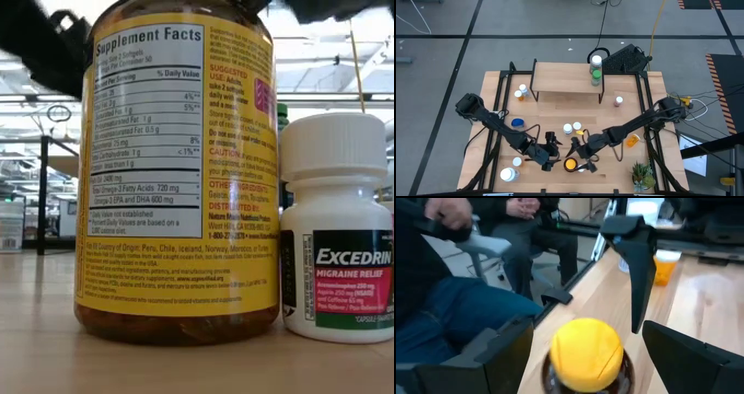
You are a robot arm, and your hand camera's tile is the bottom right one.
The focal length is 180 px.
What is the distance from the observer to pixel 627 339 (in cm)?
26.4

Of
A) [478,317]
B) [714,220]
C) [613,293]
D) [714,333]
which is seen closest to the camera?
[714,220]

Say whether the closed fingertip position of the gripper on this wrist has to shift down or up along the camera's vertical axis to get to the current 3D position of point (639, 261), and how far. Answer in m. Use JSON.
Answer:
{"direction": "up", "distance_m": 0.048}

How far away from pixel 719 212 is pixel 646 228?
4.8 cm

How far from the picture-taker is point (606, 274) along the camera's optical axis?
0.39 meters

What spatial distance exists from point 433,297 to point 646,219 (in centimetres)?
47.6

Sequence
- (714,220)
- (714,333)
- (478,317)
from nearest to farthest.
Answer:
(714,220) < (714,333) < (478,317)

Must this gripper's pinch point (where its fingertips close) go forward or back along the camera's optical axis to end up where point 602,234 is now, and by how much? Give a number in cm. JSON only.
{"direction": "forward", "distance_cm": 5.8}

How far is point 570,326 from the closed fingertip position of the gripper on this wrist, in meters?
0.02

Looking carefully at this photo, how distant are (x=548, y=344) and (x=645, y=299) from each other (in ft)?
0.55

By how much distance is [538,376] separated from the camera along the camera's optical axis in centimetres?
23.3

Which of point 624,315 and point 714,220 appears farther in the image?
point 624,315

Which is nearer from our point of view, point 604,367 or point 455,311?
point 604,367

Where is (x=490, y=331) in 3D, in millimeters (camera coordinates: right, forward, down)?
(-105, 231, 46)

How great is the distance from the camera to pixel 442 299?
401 millimetres

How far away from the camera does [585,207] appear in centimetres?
258.6

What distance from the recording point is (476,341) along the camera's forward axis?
0.22 meters

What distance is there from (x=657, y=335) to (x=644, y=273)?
6.9 centimetres

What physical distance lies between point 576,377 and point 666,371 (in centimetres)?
4.7

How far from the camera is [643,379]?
21.9cm

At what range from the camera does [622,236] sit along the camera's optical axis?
0.15m

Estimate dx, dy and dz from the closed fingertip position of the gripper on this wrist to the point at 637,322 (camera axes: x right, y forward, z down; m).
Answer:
(0.047, 0.043, 0.004)

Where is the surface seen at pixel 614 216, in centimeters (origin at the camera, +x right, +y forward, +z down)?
(3.9, 15.9, -7.2)

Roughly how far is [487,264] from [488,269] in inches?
3.28

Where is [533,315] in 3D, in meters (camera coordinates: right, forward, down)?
(-0.066, 0.315, 0.034)

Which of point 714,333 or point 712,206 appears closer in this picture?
point 712,206

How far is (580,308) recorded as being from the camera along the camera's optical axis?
320mm
